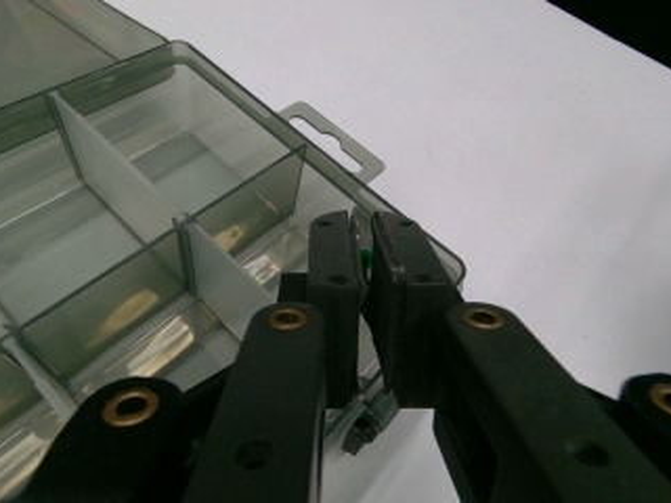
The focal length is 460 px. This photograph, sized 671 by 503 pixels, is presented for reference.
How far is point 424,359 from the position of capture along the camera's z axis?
8.0 centimetres

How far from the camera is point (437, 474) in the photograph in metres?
0.140

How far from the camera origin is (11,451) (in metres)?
0.120

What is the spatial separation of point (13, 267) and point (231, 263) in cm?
8.6

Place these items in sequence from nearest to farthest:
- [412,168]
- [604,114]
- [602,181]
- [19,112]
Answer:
[19,112]
[412,168]
[602,181]
[604,114]

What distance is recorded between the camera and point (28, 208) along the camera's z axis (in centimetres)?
16.0

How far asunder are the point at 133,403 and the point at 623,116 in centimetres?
30.4

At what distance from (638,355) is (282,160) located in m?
0.157

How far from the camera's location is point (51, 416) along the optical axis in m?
0.127

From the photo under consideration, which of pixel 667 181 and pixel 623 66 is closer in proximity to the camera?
pixel 667 181

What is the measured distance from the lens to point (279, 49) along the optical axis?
240 millimetres

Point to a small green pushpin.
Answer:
(365,256)

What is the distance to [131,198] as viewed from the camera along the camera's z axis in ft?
0.470

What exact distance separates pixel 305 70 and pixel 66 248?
0.474ft

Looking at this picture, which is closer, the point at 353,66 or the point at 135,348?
the point at 135,348

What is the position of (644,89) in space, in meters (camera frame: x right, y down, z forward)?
(0.199, -0.105, 0.292)

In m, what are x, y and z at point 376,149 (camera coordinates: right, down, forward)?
(0.019, -0.047, 0.212)

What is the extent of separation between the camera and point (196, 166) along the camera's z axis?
184 mm
